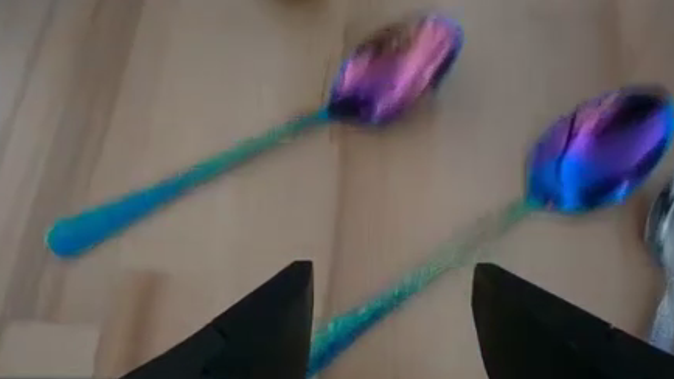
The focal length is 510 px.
Operator: Estimate depth: the teal handle seen at 390,292. Roughly is fine. Tell me briefly.
Robot: Looking through the camera, the teal handle seen at 390,292 is about 21 cm away.
